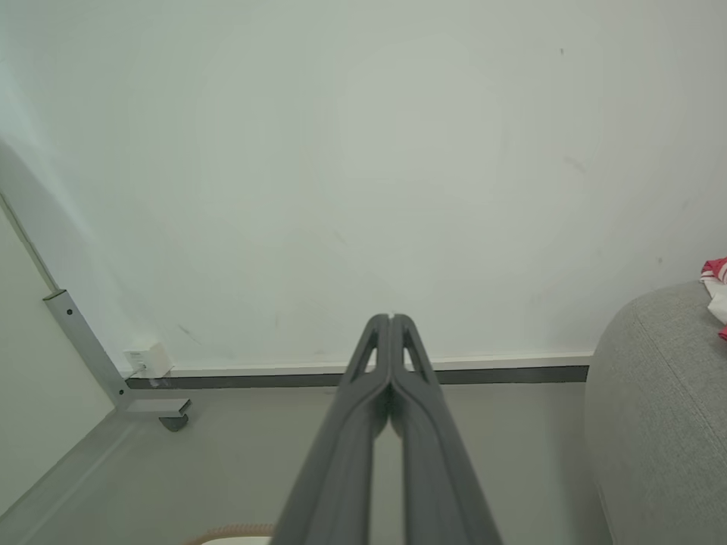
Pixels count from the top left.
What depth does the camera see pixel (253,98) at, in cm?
65.9 cm
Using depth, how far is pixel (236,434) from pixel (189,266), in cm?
39.2 cm
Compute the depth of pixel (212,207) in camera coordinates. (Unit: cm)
77.6 cm
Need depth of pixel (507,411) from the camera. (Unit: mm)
693 mm
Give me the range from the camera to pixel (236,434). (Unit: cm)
83.4 cm
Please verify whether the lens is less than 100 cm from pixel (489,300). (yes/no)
yes
